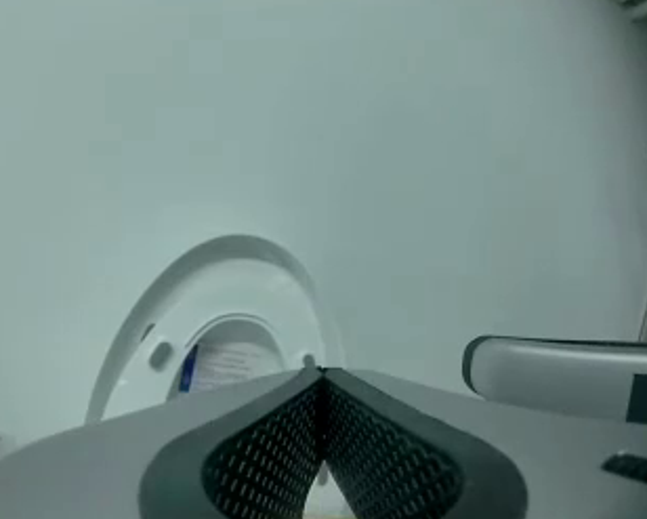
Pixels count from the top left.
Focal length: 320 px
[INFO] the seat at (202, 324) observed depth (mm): 490
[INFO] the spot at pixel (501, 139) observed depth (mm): 766
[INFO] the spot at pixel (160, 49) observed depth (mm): 458
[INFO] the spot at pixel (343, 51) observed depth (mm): 578
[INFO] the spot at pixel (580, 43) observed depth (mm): 915
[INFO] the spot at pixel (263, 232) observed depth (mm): 577
